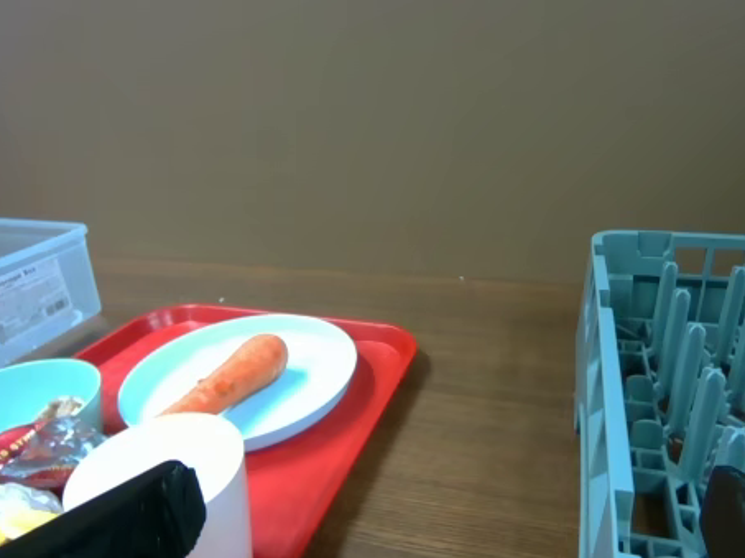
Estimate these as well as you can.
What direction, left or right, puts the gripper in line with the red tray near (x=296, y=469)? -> Left
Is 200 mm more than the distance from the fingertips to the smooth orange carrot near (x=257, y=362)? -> No
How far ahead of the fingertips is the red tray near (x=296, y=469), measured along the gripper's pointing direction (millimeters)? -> Around 204 mm
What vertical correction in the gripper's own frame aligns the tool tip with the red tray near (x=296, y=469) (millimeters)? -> Down 185 mm
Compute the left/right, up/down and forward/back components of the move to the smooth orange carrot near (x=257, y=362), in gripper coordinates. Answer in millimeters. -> Left 149 mm, down 148 mm, forward 281 mm
